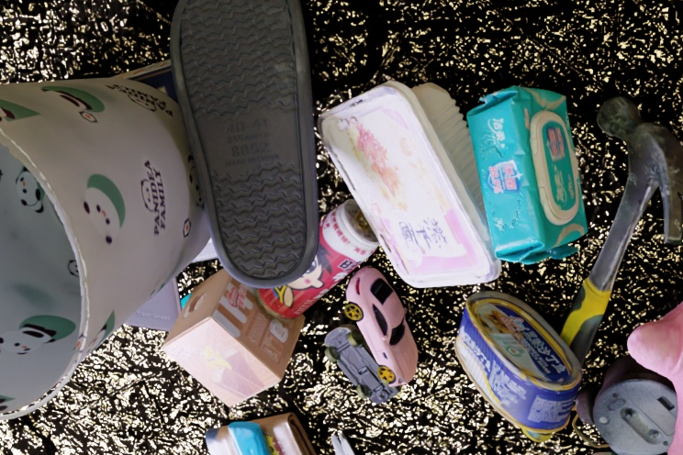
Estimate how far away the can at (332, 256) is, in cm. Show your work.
Endpoints: (264, 307), (366, 221)
Physical size ≈ 12.5 cm
Apparent size = sqrt((366 - 264)^2 + (307 - 221)^2) = 133 px
Focal length ≈ 840 px
Distance = focal length * physical size / apparent size = 840 * 12.5 / 133 = 78.9 cm
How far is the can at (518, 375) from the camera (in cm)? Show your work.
Endpoints: (465, 305), (569, 418)
Physical size ≈ 13.3 cm
Apparent size = sqrt((569 - 465)^2 + (418 - 305)^2) = 154 px
Distance = focal length * physical size / apparent size = 840 * 13.3 / 154 = 72.5 cm
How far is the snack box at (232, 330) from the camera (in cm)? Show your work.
Endpoints: (181, 311), (285, 371)
Physical size ≈ 11.8 cm
Apparent size = sqrt((285 - 181)^2 + (371 - 311)^2) = 120 px
Distance = focal length * physical size / apparent size = 840 * 11.8 / 120 = 82.6 cm
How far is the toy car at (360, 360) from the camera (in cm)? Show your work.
Endpoints: (332, 330), (388, 400)
Physical size ≈ 9.0 cm
Apparent size = sqrt((388 - 332)^2 + (400 - 330)^2) = 90 px
Distance = focal length * physical size / apparent size = 840 * 9.0 / 90 = 84.0 cm
